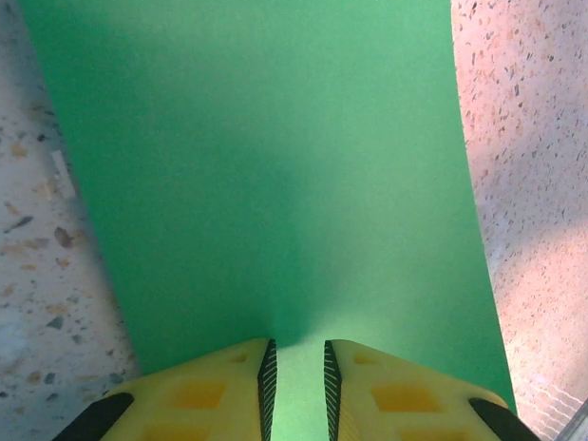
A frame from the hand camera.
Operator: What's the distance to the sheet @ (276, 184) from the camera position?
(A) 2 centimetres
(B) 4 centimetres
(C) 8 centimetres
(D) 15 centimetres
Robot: C
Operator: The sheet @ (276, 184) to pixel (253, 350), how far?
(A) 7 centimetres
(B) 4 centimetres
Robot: B
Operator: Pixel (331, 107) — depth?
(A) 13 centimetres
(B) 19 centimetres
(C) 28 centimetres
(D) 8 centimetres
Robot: D
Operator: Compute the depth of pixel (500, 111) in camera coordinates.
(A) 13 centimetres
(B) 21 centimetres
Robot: A
